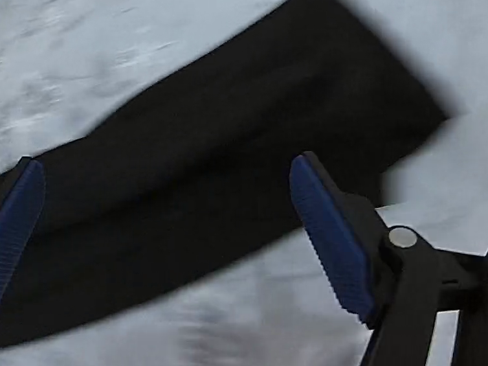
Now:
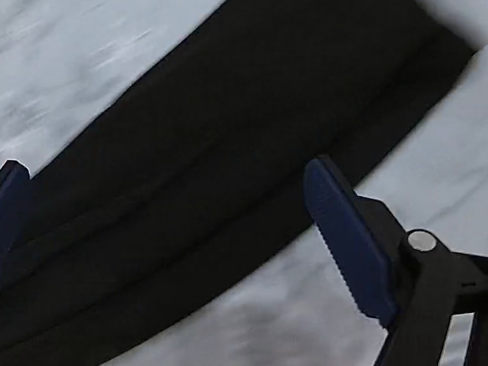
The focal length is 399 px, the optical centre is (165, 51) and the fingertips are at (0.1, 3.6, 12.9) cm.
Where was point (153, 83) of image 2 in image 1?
[164, 91]
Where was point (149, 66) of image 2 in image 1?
[163, 75]
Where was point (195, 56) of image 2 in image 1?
[205, 73]
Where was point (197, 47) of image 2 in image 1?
[209, 66]
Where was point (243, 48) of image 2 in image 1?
[249, 75]
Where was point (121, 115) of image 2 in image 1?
[130, 114]
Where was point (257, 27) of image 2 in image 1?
[265, 58]
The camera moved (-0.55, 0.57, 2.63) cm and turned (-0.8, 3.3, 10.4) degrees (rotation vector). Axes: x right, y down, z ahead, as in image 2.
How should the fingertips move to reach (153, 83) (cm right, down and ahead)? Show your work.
In image 1: (164, 91)
Lens distortion: small
Without the rotation = (164, 91) rotated by (0.8, -3.3, -10.4) degrees = (148, 87)
Shift in x = 148 - 153 = -5 px, too small to triangulate
Estimated depth ≈ 26.7 cm
Right of the camera = (x - centre x) · depth / focal length = (153 - 165) · 26.7 / 399 = -0.8 cm
Down from the camera = (y - centre y) · depth / focal length = (83 - 51) · 26.7 / 399 = 2.1 cm
From the fingertips = (right, down, depth) - fingertips = (-0.8, 2.1, 26.7) - (0.1, 3.6, 12.9) = (-0.9, -1.5, 13.8) cm
Would closing now pinch that exact spot? no
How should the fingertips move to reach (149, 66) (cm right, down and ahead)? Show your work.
In image 1: (163, 75)
Lens distortion: small
Without the rotation = (163, 75) rotated by (0.8, -3.3, -10.4) degrees = (144, 72)
Shift in y = 72 - 66 = 6 px, too small to triangulate
Estimated depth ≈ 29.2 cm
Right of the camera = (x - centre x) · depth / focal length = (149 - 165) · 29.2 / 399 = -1.2 cm
Down from the camera = (y - centre y) · depth / focal length = (66 - 51) · 29.2 / 399 = 1.1 cm
From the fingertips = (right, down, depth) - fingertips = (-1.2, 1.1, 29.2) - (0.1, 3.6, 12.9) = (-1.3, -2.5, 16.3) cm
Would closing now pinch that exact spot? no
